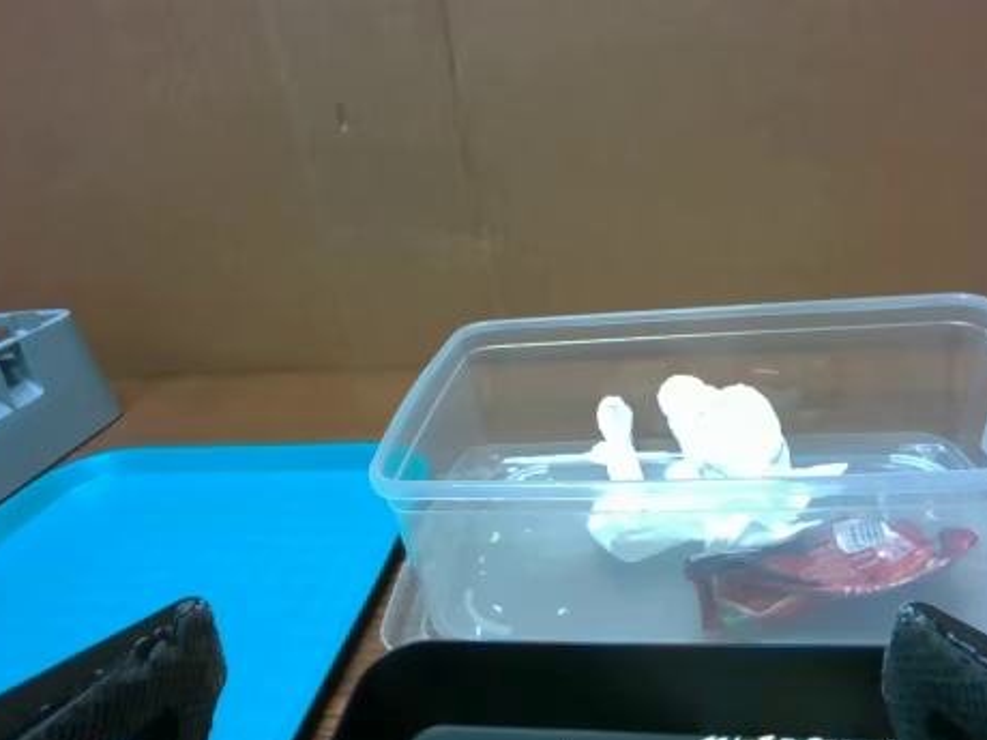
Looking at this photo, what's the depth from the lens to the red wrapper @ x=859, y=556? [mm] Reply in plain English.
The camera sees the red wrapper @ x=859, y=556 at a depth of 277 millimetres.
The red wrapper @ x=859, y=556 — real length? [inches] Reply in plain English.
Along its longest axis, the red wrapper @ x=859, y=556 measures 4.2 inches.
